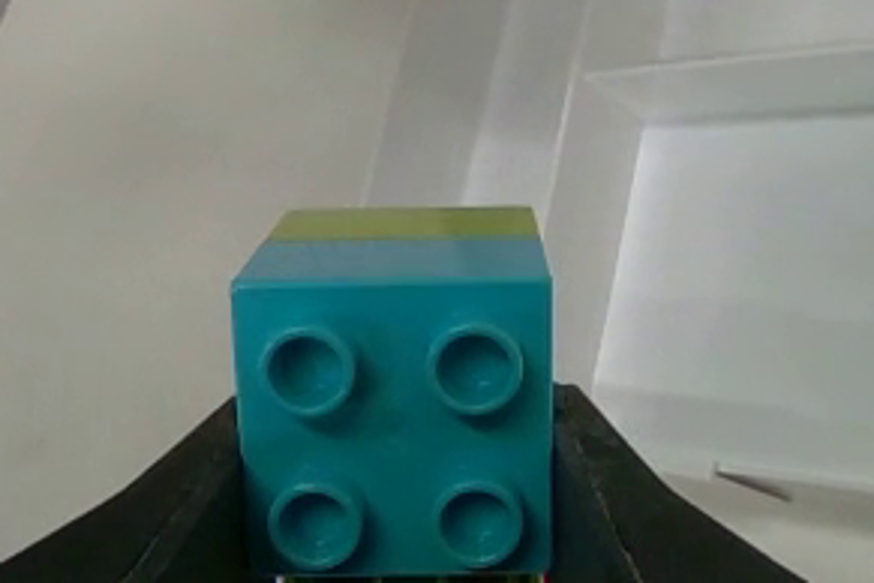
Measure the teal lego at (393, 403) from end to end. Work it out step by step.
Physical span: about 3.6 cm
Edge pixels: (393, 238), (393, 575)
Apparent span = 575 - 238 = 337 px
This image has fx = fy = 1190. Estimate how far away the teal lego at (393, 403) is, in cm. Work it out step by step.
Depth = focal length * physical span / apparent span = 1190 * 3.6 / 337 = 12.7 cm
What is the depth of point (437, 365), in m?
0.117
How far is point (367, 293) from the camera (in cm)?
11.8
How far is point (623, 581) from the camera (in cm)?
8.5
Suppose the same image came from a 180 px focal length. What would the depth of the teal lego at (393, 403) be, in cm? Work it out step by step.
Depth = focal length * physical span / apparent span = 180 * 3.6 / 337 = 1.9 cm
